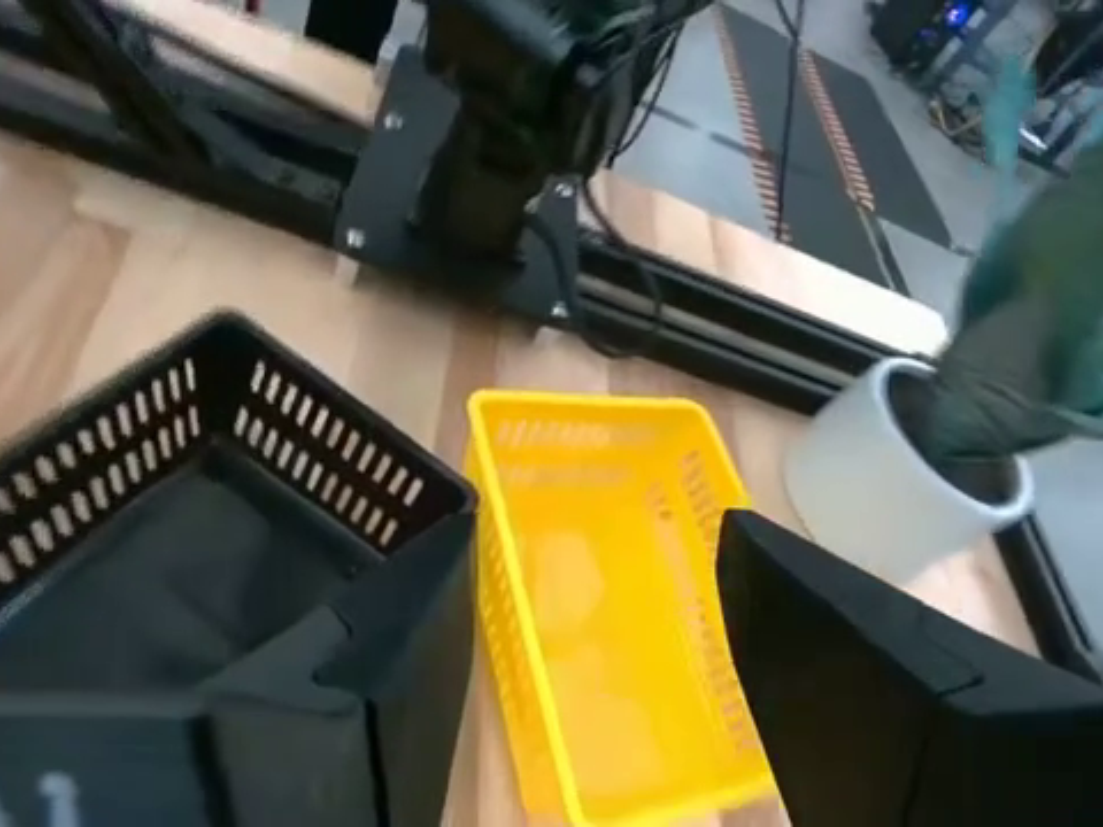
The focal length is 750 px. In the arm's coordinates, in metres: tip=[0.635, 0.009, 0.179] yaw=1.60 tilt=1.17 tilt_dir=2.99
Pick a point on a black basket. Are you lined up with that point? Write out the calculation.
Black basket: pixel (132, 529)
Where the gripper would land, going straight down: below the image
Error right in the image ≈ -0.089 m
Error up in the image ≈ 0.084 m
Image right, in the arm's axes = (cos(yaw), sin(yaw)) = (cos(1.60), sin(1.60)) = (-0.029, 1.000)
Image up, in the arm's axes = (-sin(yaw), cos(yaw)) = (-1.000, -0.029)
Move = error right × image right + error up × image up = -0.089 × (-0.029, 1.000) + 0.084 × (-1.000, -0.029) = (-0.081, -0.091) m
Goal = tip + move = (0.635, 0.009) + (-0.081, -0.091) = (0.554, -0.082) m
Distance to move = √((-0.081)² + (-0.091)²) = 0.122 m
Lined up (within 0.02 m)? 0.122 ≥ 0.02, so no
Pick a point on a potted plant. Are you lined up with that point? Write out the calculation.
Potted plant: pixel (924, 449)
Where the gripper would land, going straight down: below the image
Error right in the image ≈ 0.252 m
Error up in the image ≈ 0.190 m
Image right, in the arm's axes = (cos(yaw), sin(yaw)) = (cos(1.60), sin(1.60)) = (-0.029, 1.000)
Image up, in the arm's axes = (-sin(yaw), cos(yaw)) = (-1.000, -0.029)
Move = error right × image right + error up × image up = 0.252 × (-0.029, 1.000) + 0.190 × (-1.000, -0.029) = (-0.197, 0.246) m
Goal = tip + move = (0.635, 0.009) + (-0.197, 0.246) = (0.438, 0.255) m
Distance to move = √((-0.197)² + 0.246²) = 0.315 m
Lined up (within 0.02 m)? 0.315 ≥ 0.02, so no
